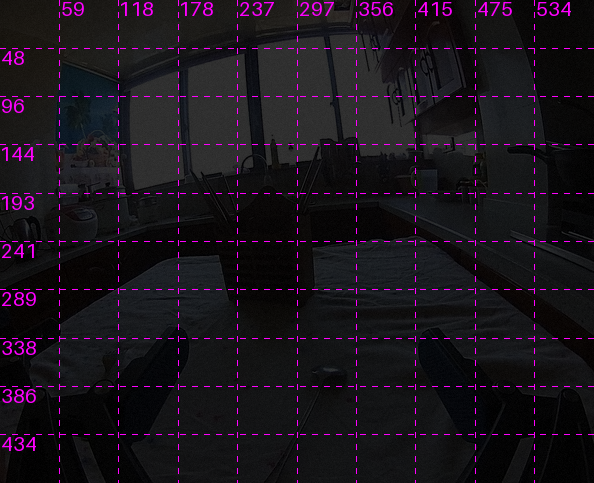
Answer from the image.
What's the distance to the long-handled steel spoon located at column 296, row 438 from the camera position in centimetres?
16.3 cm
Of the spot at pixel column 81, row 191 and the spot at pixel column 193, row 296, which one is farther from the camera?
The spot at pixel column 81, row 191
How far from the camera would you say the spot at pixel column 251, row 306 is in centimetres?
41.0 cm
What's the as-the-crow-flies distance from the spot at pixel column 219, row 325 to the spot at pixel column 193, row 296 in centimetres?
14.2 cm
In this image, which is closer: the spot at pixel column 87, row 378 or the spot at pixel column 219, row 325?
The spot at pixel column 87, row 378
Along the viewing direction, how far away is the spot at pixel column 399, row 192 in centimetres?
170.4 cm
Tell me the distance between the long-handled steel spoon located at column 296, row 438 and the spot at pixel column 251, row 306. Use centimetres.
26.0 cm
